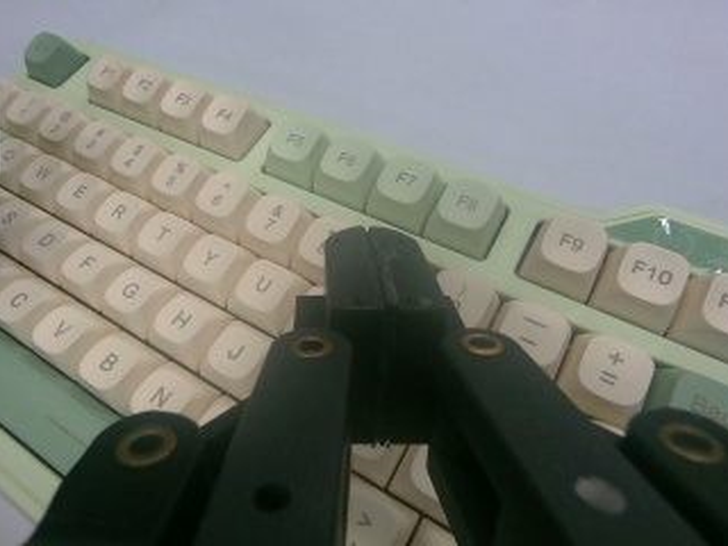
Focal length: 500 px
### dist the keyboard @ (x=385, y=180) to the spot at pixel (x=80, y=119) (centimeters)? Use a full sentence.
The 3D distance between the keyboard @ (x=385, y=180) and the spot at pixel (x=80, y=119) comes to 11.3 cm.

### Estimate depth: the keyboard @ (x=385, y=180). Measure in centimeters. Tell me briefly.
The camera is separated from the keyboard @ (x=385, y=180) by 14.0 cm.

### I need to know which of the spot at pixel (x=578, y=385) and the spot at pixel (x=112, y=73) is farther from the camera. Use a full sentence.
Ranking the spot at pixel (x=578, y=385) and the spot at pixel (x=112, y=73) by depth, the farther comes out as the spot at pixel (x=112, y=73).

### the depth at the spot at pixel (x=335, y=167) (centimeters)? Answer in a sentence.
The distance from the camera to the spot at pixel (x=335, y=167) comes out to 14.6 cm.

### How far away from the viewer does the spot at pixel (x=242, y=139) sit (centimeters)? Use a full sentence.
In this image, the depth of the spot at pixel (x=242, y=139) is roughly 16.0 cm.

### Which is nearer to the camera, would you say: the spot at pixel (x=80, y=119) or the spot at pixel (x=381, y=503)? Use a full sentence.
The spot at pixel (x=80, y=119) and the spot at pixel (x=381, y=503) differ in depth, and the closer of them is the spot at pixel (x=381, y=503).

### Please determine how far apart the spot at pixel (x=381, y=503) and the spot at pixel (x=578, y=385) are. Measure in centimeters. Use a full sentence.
The spot at pixel (x=381, y=503) and the spot at pixel (x=578, y=385) are 5.1 cm apart.

